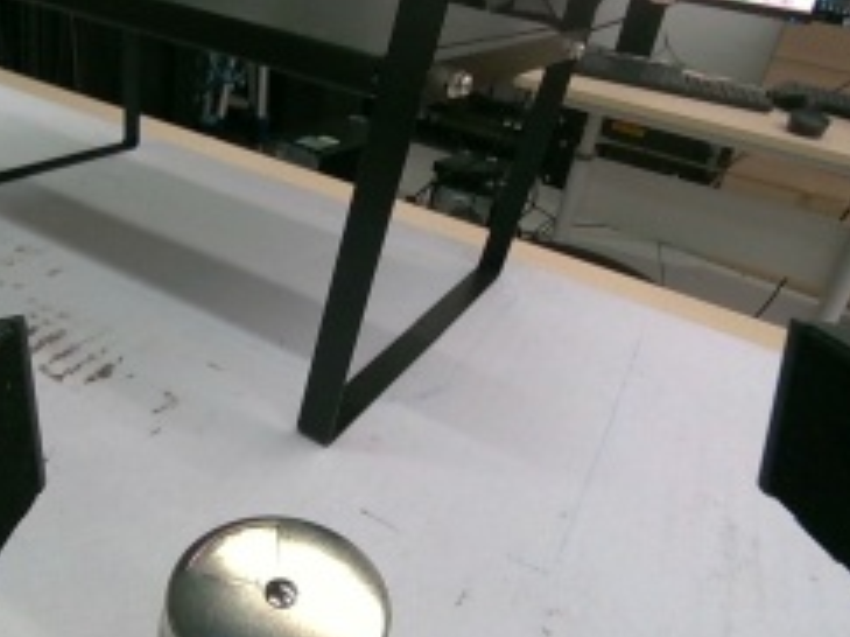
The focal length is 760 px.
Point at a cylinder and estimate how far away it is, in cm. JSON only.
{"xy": [274, 621], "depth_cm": 13.1}
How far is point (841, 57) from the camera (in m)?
2.04
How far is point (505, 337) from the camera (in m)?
0.40
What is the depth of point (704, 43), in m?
2.71
